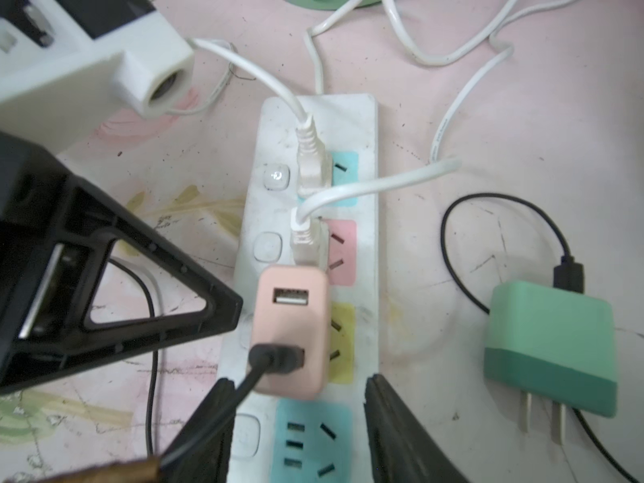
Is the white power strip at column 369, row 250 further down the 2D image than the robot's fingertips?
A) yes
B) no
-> B
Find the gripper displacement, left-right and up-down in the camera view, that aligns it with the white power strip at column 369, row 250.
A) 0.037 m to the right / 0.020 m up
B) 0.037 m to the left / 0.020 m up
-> A
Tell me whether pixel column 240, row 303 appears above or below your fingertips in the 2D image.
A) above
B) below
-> A
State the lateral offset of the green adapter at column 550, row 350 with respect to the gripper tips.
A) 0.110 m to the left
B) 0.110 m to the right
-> B
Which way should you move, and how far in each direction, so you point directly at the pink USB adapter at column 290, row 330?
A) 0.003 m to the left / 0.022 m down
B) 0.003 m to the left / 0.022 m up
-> B
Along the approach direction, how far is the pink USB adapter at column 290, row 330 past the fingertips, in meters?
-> 0.006 m
